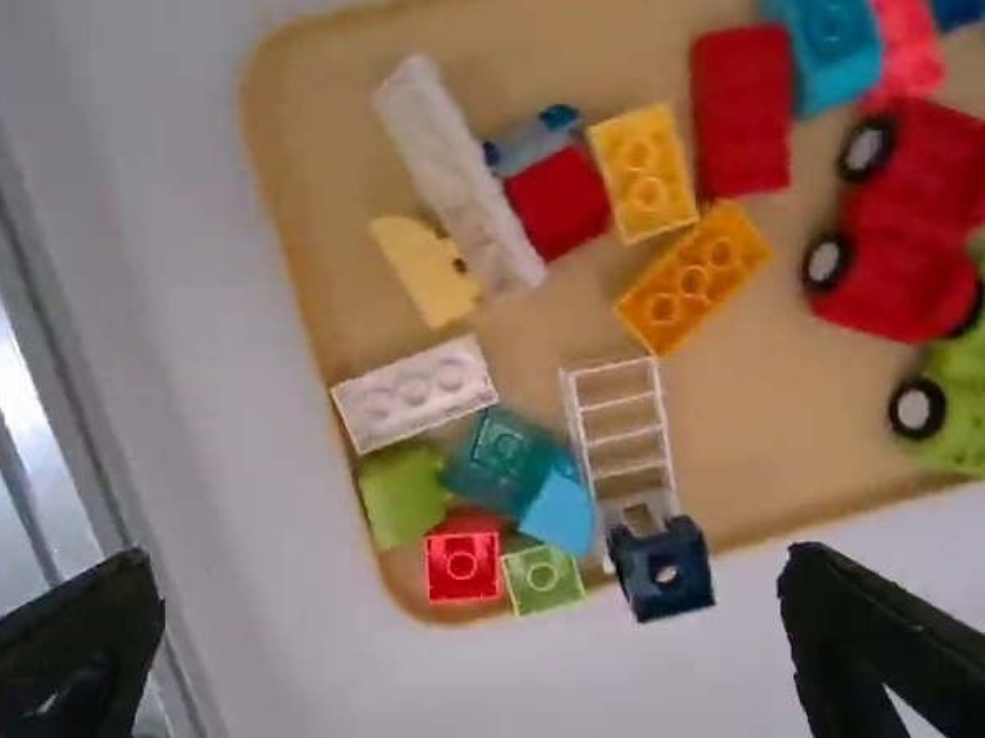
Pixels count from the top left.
**From the camera's view, to which side is the orange brick seen at (696, 276) displaced from the gripper, left or right?**
right

**If a perception system reported the yellow brick seen at (642, 174)'s side relative to the gripper in the camera view without error, which side would it report, right or left?**
right

**Which way should a virtual pan shift the view, left or right, so that the orange brick seen at (696, 276) drifts toward the centre?**
right

